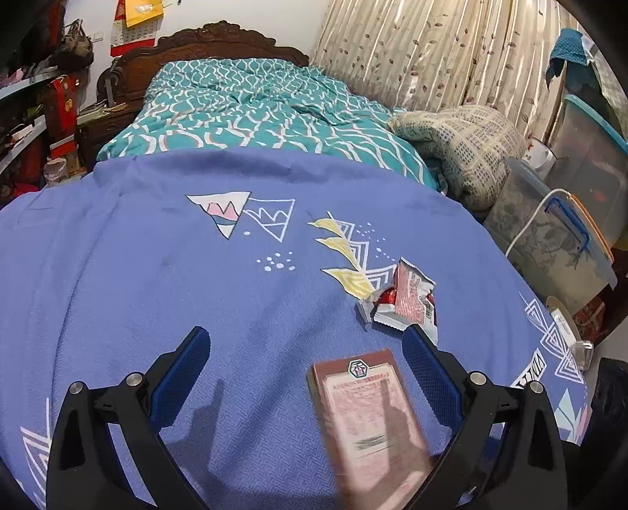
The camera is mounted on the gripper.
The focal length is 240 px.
Question: How far back from the lens is the maroon box at (365, 412)? Use a full sentence.
Answer: In camera coordinates, the maroon box at (365, 412) has a depth of 122 mm.

Question: How far back from the lens is pixel (112, 170)? Use a full sentence.
Answer: In camera coordinates, pixel (112, 170) has a depth of 272 mm.

Question: How far back from the lens is pixel (305, 177)? Use a full sentence.
Answer: In camera coordinates, pixel (305, 177) has a depth of 374 mm.

